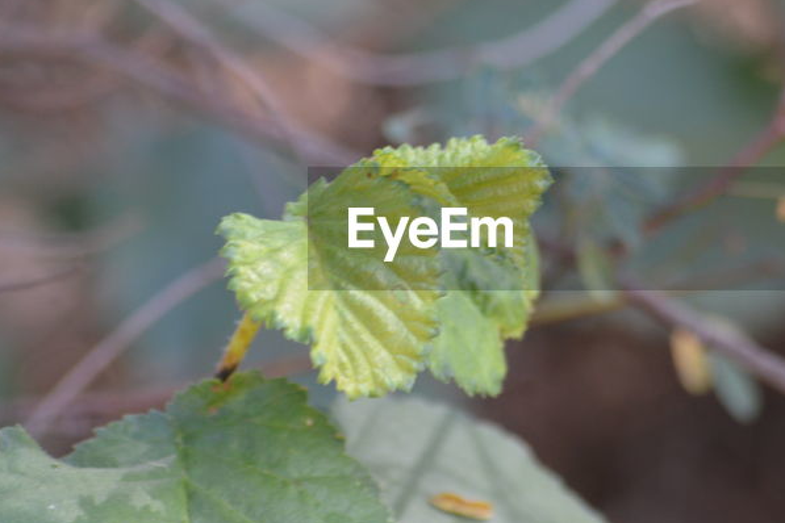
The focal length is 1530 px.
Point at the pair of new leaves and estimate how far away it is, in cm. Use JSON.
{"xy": [403, 289], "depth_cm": 18.2}
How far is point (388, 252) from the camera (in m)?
0.18
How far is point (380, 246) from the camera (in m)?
0.18
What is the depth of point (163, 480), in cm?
18.7
